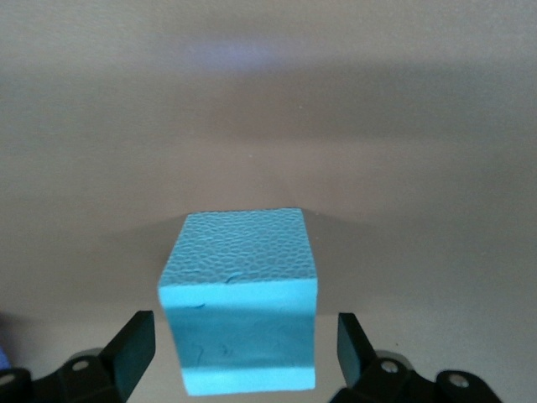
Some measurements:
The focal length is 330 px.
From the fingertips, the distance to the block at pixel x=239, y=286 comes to 5.4 centimetres.
